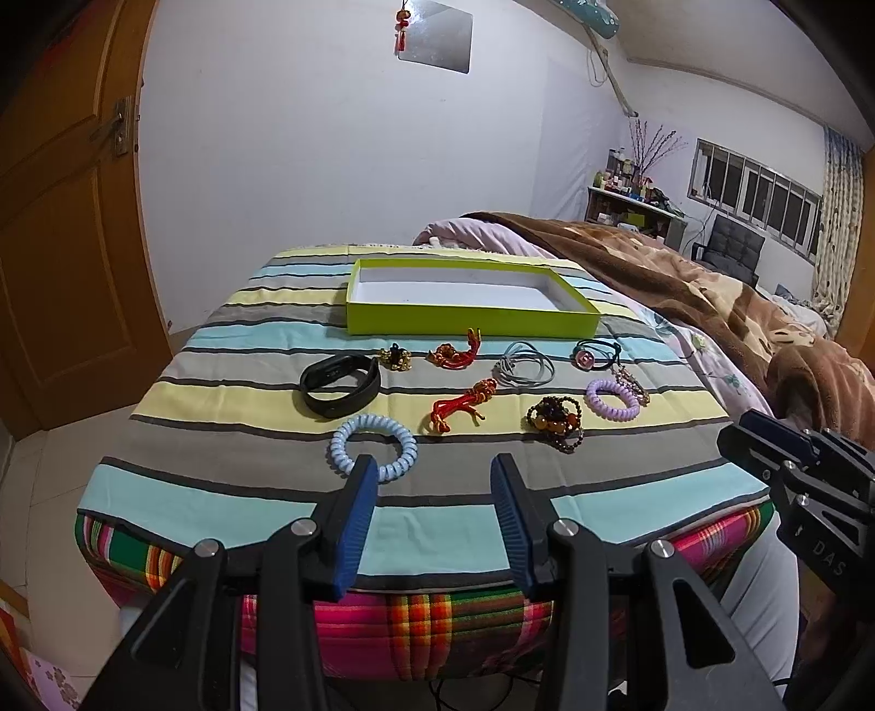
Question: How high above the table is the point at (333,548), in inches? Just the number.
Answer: 3.6

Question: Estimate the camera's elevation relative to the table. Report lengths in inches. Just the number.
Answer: 6.5

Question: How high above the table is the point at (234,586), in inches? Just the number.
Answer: 3.4

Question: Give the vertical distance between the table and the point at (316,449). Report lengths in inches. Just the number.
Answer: 0.0

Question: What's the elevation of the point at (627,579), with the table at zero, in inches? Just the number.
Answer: 3.7

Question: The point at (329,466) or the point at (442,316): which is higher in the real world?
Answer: point at (442,316)

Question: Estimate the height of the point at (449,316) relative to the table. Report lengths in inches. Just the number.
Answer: 0.8

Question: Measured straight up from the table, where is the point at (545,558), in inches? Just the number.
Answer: 3.6

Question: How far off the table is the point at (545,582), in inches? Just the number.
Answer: 3.7

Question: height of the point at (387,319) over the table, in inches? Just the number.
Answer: 0.7

